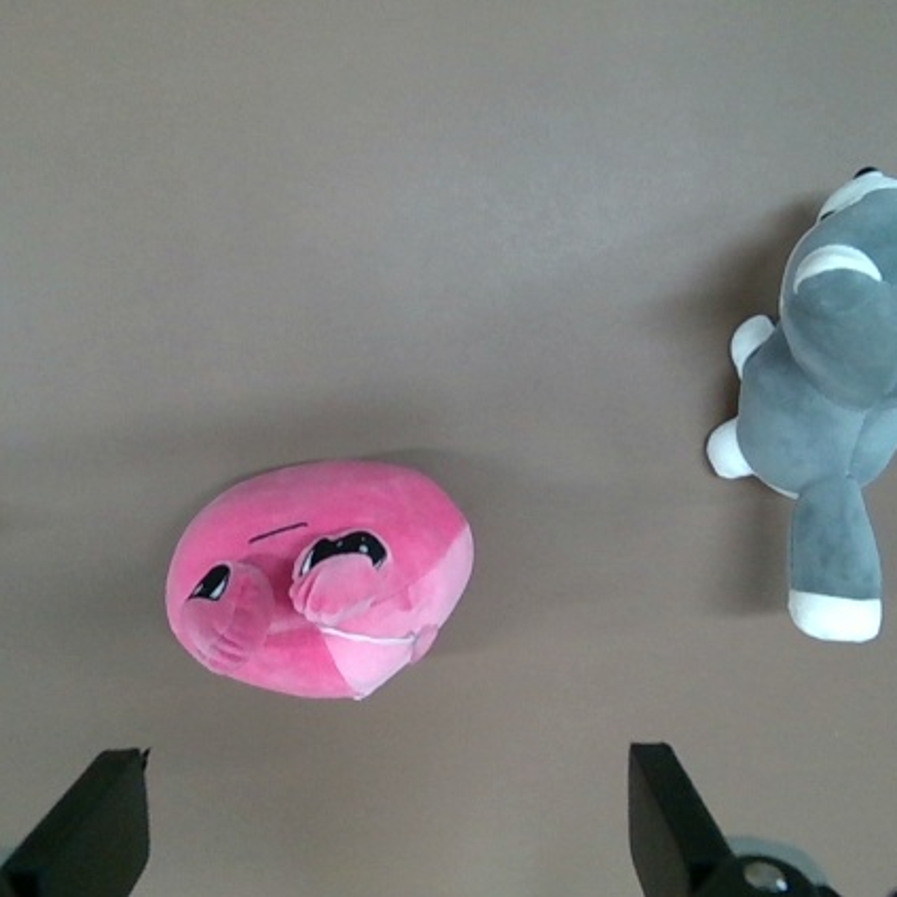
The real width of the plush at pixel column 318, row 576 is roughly 17.6 cm.
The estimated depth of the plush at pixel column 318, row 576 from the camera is 39.3 cm.
